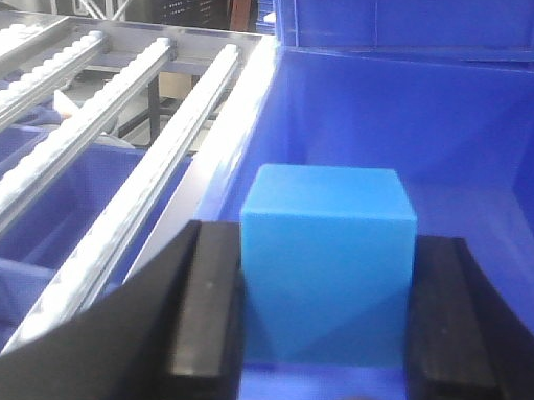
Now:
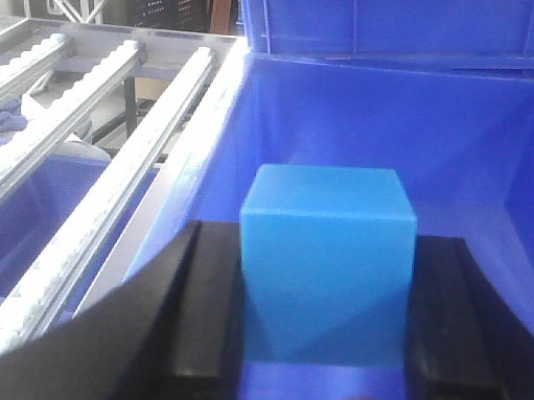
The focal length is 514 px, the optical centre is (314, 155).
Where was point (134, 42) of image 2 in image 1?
[166, 39]
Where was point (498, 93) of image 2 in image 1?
[507, 83]
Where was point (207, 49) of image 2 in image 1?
[233, 46]
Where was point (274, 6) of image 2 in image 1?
[302, 3]
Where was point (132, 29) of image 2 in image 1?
[164, 27]
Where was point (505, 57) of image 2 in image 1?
[513, 51]
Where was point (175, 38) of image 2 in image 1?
[203, 35]
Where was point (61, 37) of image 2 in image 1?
[98, 33]
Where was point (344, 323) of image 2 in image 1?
moved
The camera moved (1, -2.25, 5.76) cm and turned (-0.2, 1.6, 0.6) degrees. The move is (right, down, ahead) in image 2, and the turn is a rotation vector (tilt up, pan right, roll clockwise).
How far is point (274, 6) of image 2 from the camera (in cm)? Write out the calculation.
Same point in image 1: (302, 3)
Lens distortion: small
With the camera's turn undone = (302, 3) rotated by (0.2, -1.6, -0.6) degrees = (286, 1)
Shift in x = 286 - 274 = 12 px
Pixels from centre = 286 - 314 = -28 px
Depth = (focal length * move right - pixels from centre * move ahead) / shift = (514 * 1 - (-28) * 5.76) / 12 = (514 - (-161.28)) / 12 = 675.28 / 12 = 56.3 cm
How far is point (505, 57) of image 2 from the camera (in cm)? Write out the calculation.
Same point in image 1: (513, 51)
Lens distortion: small
With the camera's turn undone = (513, 51) rotated by (0.2, -1.6, -0.6) degrees = (496, 48)
Shift in x = 496 - 505 = -9 px, too small to triangulate
Depth ~ 58.2 cm
